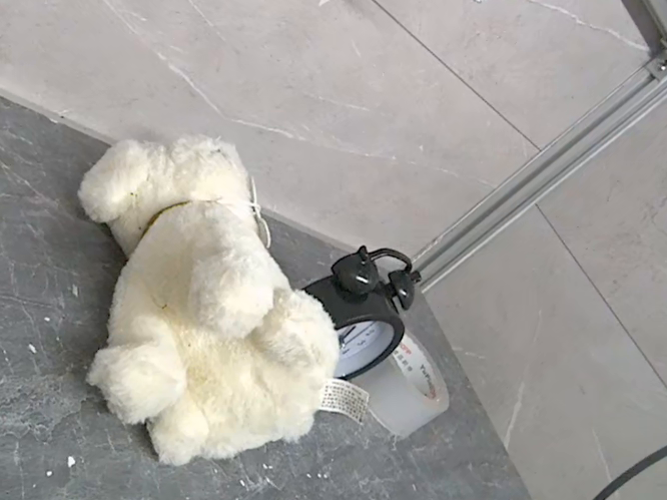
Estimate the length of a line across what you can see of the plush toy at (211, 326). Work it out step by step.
Real span ≈ 21.3 cm
Edges: (202, 137), (218, 457)
Span in the image = √((218 − 202)² + (457 − 137)²) = 320 px
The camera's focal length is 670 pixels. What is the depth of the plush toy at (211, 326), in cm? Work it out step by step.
Distance = focal length × real span ÷ span in the image = 670 × 21.3 ÷ 320 = 44.6 cm
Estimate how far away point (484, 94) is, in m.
0.78
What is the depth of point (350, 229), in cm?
88.6
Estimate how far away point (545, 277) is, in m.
0.90
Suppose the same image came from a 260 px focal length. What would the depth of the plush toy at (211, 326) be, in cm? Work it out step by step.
Distance = focal length × real span ÷ span in the image = 260 × 21.3 ÷ 320 = 17.3 cm
